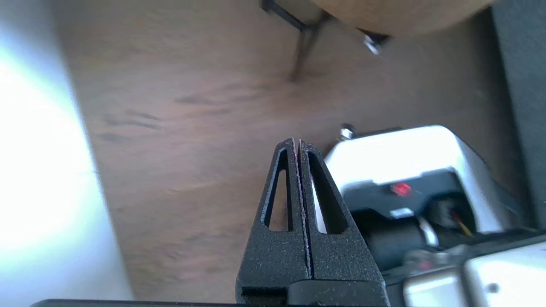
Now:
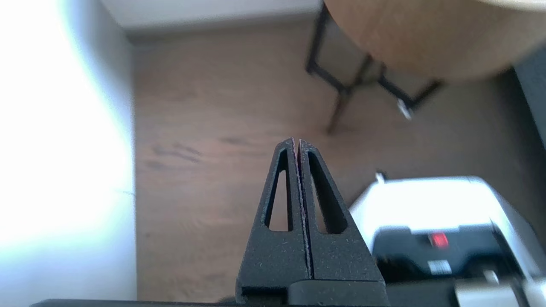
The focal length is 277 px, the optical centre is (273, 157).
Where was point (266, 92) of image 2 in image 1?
[219, 40]
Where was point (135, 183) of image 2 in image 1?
[93, 159]
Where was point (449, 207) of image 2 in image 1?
[412, 156]
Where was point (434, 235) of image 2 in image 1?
[397, 185]
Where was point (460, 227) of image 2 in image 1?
[423, 173]
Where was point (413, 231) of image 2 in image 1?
[377, 183]
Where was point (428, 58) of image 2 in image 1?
[389, 15]
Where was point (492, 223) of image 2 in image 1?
[451, 167]
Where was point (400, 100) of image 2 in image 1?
[366, 36]
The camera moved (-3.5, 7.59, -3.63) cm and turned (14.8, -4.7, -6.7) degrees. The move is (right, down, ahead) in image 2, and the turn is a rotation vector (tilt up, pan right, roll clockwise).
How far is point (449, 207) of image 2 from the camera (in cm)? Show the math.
Same point in image 1: (412, 156)
Lens distortion: small
Without the rotation = (412, 156) rotated by (-14.8, 4.7, 6.7) degrees = (443, 250)
Shift in y = 250 - 207 = 43 px
Pixels from centre = 250 - 157 = 93 px
Depth = (focal length * move down - pixels from centre * move ahead) / shift = (277 * 7.59 - 93 * (-3.63)) / 43 = (2102.43 - (-337.59)) / 43 = 2440.02 / 43 = 56.7 cm
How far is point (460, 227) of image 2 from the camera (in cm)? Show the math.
Same point in image 1: (423, 173)
Lens distortion: small
Without the rotation = (423, 173) rotated by (-14.8, 4.7, 6.7) degrees = (457, 272)
Shift in y = 272 - 227 = 45 px
Pixels from centre = 272 - 157 = 115 px
Depth = (focal length * move down - pixels from centre * move ahead) / shift = (277 * 7.59 - 115 * (-3.63)) / 45 = (2102.43 - (-417.45)) / 45 = 2519.88 / 45 = 56.0 cm
